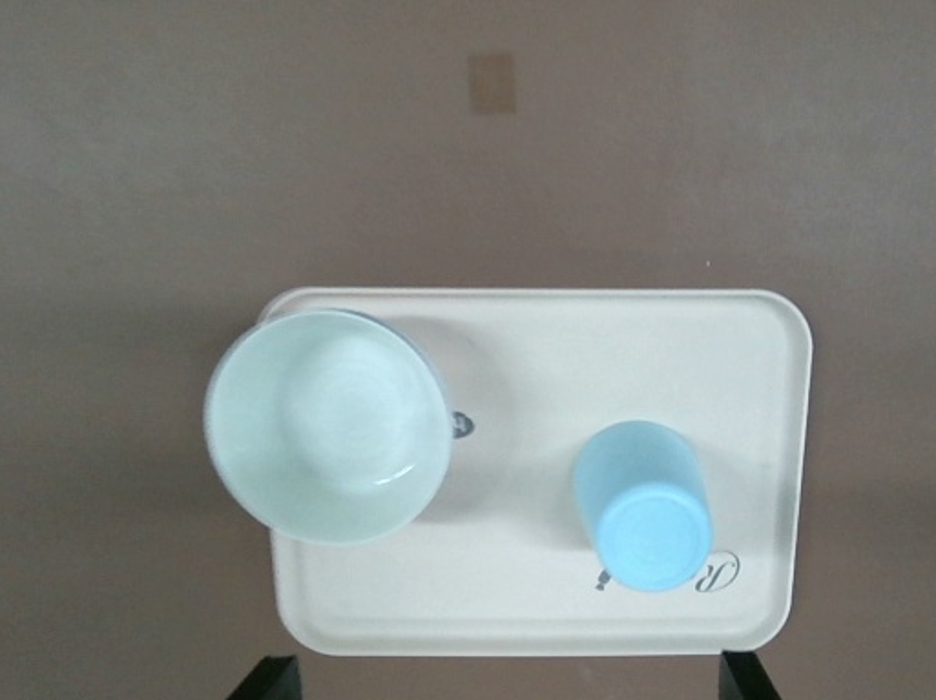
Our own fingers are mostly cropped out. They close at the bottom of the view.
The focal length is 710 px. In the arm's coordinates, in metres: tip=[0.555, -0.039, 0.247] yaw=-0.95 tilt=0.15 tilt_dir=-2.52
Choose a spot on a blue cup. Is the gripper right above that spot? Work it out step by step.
Blue cup: at (639, 491)
Spot straight below the gripper: (540, 407)
Gap right in the image: about 0.048 m
Gap up in the image: about -0.022 m
Image right, in the arm's axes = (cos(yaw), sin(yaw)) = (cos(-0.95), sin(-0.95)) = (0.582, -0.813)
Image up, in the arm's axes = (-sin(yaw), cos(yaw)) = (0.813, 0.582)
Move = gap right * image right + gap up * image up = 0.048 * (0.582, -0.813) + (-0.022) * (0.813, 0.582) = (0.010, -0.052) m
Goal = tip + move = (0.555, -0.039) + (0.010, -0.052) = (0.565, -0.091) m
Distance to move = sqrt(0.010^2 + (-0.052)^2) = 0.053 m
Lined up (within 0.02 m)? 0.053 >= 0.02, so no
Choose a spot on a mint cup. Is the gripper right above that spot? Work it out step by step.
Mint cup: at (327, 414)
Spot straight below the gripper: (540, 407)
Gap right in the image: about -0.115 m
Gap up in the image: about 0.002 m
Image right, in the arm's axes = (cos(yaw), sin(yaw)) = (cos(-0.95), sin(-0.95)) = (0.582, -0.813)
Image up, in the arm's axes = (-sin(yaw), cos(yaw)) = (0.813, 0.582)
Move = gap right * image right + gap up * image up = -0.115 * (0.582, -0.813) + 0.002 * (0.813, 0.582) = (-0.065, 0.095) m
Goal = tip + move = (0.555, -0.039) + (-0.065, 0.095) = (0.490, 0.056) m
Distance to move = sqrt((-0.065)^2 + 0.095^2) = 0.115 m
Lined up (within 0.02 m)? 0.115 >= 0.02, so no
